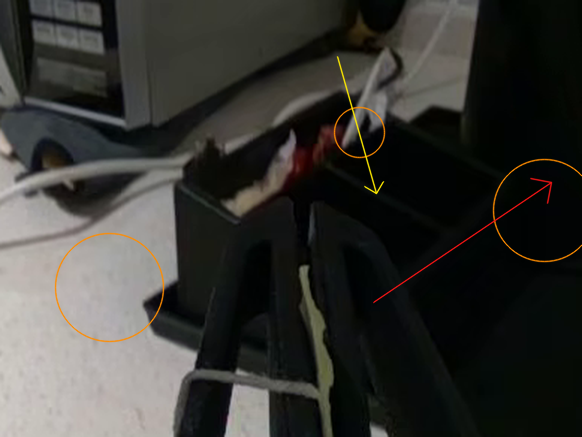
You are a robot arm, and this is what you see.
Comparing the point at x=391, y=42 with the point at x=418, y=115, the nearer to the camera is the point at x=418, y=115.
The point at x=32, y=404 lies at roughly 46.8 cm from the camera.
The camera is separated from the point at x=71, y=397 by 47.6 cm.
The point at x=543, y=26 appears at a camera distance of 53.6 cm.
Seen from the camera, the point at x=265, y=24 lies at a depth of 81.3 cm.
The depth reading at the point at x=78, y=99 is 69.9 cm.
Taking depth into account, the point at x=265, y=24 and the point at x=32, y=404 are 43.9 cm apart.
